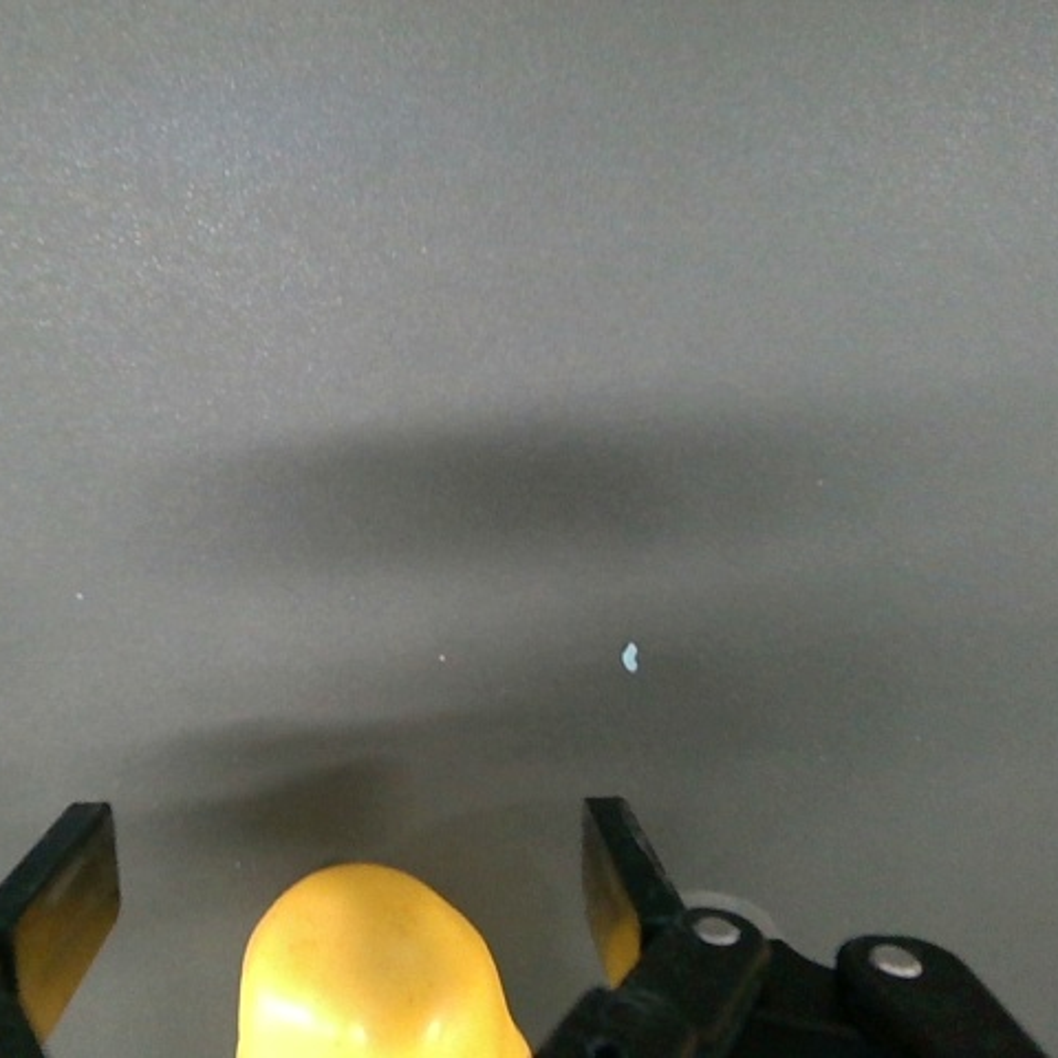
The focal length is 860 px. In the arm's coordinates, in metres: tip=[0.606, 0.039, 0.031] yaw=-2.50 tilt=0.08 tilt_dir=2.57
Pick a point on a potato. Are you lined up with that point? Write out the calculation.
Potato: pixel (366, 970)
Spot straight below the gripper: (357, 778)
Offset right in the image ~ 0.002 m
Offset up in the image ~ -0.022 m
Image right, in the arm's axes = (cos(yaw), sin(yaw)) = (cos(-2.50), sin(-2.50)) = (-0.801, -0.598)
Image up, in the arm's axes = (-sin(yaw), cos(yaw)) = (0.598, -0.801)
Move = offset right * image right + offset up * image up = 0.002 * (-0.801, -0.598) + (-0.022) * (0.598, -0.801) = (-0.015, 0.016) m
Target = tip + move = (0.606, 0.039) + (-0.015, 0.016) = (0.591, 0.055) m
Length of the move = sqrt((-0.015)**2 + 0.016**2) = 0.022 m
Lined up (within 0.02 m)? 0.022 >= 0.02, so no
